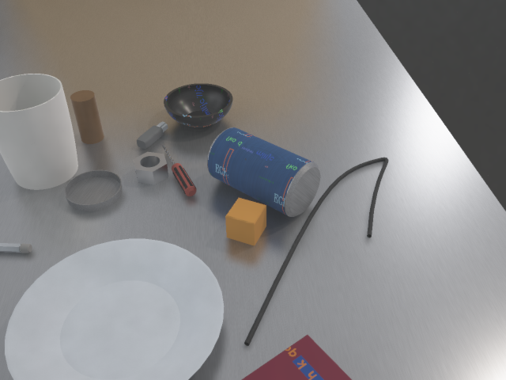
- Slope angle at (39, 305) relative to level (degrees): 26
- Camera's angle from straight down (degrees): 51
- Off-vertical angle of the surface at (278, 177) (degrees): 45
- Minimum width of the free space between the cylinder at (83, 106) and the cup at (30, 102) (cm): 2.6
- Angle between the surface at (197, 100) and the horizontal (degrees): 45
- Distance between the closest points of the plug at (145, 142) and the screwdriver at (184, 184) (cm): 2.0
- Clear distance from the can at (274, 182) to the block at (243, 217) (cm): 1.1
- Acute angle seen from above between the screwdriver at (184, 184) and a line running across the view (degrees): 65
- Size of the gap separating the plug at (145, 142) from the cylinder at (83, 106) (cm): 5.5
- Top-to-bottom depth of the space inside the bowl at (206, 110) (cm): 3.0
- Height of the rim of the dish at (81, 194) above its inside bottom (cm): 0.8
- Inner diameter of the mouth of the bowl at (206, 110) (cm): 9.0
